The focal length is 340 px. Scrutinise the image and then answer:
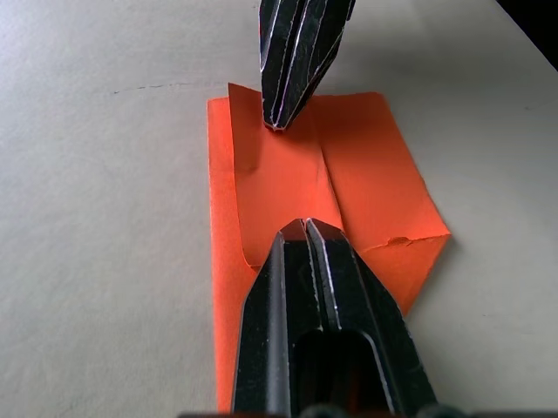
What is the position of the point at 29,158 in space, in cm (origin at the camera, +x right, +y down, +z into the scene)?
(-9.3, -1.9, 12.5)

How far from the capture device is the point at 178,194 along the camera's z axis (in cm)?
11.5

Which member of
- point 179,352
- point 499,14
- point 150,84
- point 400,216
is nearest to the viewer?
point 179,352

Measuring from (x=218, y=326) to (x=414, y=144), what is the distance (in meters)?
0.096

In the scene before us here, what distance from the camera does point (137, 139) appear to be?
0.130m

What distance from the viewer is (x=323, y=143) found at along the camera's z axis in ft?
0.420

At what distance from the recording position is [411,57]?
0.528ft

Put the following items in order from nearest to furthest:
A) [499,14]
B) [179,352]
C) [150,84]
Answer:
1. [179,352]
2. [150,84]
3. [499,14]

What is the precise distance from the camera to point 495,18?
0.184 m

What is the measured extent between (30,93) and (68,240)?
0.083m

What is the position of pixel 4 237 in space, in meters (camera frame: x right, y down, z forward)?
(-0.087, 0.009, 0.106)

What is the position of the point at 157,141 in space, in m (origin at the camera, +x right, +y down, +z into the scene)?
(-0.046, -0.025, 0.129)

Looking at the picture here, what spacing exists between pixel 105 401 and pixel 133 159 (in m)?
0.078

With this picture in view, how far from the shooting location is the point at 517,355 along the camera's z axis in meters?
0.088

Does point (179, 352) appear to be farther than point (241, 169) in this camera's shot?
No

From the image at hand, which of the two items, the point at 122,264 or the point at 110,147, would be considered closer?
the point at 122,264

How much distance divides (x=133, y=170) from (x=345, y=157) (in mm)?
76

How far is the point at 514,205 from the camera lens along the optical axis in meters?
0.114

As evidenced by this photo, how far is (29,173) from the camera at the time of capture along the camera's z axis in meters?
0.121

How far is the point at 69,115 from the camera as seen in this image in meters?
0.138

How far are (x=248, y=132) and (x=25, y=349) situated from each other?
94 mm
